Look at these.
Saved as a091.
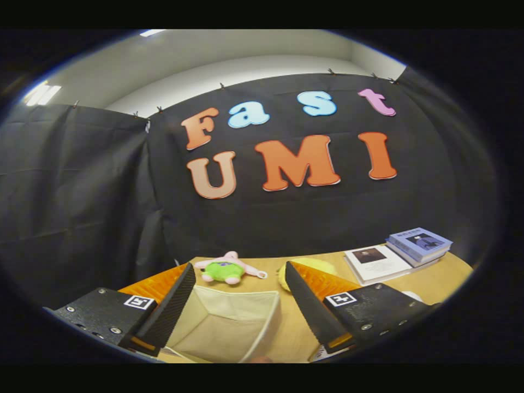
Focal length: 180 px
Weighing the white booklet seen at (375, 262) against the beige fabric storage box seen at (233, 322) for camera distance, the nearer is the beige fabric storage box.
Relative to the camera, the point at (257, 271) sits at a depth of 22.0 in.
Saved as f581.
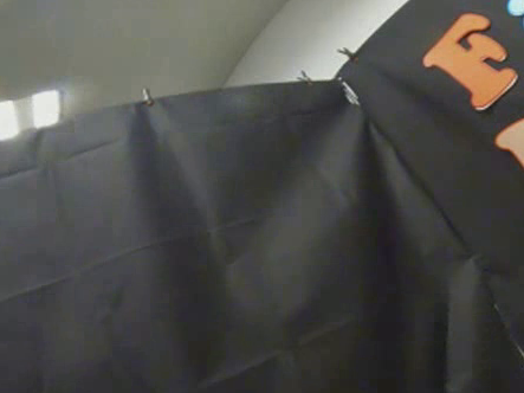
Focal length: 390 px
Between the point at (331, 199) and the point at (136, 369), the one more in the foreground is the point at (136, 369).
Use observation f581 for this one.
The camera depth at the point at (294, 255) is 32.4 in.
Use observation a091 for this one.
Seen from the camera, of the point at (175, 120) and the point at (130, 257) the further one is the point at (175, 120).
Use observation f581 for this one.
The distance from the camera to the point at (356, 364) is 29.0 in.
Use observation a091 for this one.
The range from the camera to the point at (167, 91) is 41.3 in.
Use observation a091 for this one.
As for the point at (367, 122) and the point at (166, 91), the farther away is the point at (166, 91).
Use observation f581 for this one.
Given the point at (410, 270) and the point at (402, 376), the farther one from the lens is the point at (410, 270).
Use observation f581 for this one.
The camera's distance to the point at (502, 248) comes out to 31.5 in.
